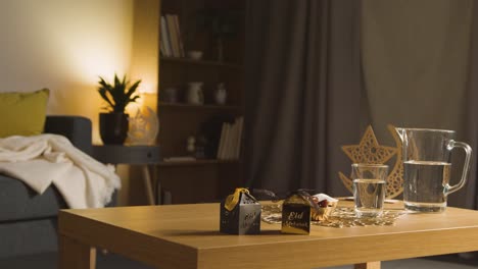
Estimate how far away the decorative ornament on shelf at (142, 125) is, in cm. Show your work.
Endpoints: (143, 105), (143, 145)
Actual span ≈ 24.0 cm
Span in the image = 145 - 105 = 40 px
Focal length ≈ 730 px
Depth = focal length · actual span / span in the image = 730 · 24.0 / 40 = 438.0 cm
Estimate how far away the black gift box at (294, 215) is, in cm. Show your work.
Endpoints: (297, 191), (297, 234)
Actual span ≈ 8.5 cm
Span in the image = 234 - 191 = 43 px
Depth = focal length · actual span / span in the image = 730 · 8.5 / 43 = 144.3 cm
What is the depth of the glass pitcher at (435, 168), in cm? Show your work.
Endpoints: (433, 128), (433, 212)
Actual span ≈ 21.7 cm
Span in the image = 212 - 128 = 84 px
Depth = focal length · actual span / span in the image = 730 · 21.7 / 84 = 188.6 cm
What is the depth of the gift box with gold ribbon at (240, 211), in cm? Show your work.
Endpoints: (240, 187), (240, 235)
Actual span ≈ 9.2 cm
Span in the image = 235 - 187 = 48 px
Depth = focal length · actual span / span in the image = 730 · 9.2 / 48 = 139.9 cm
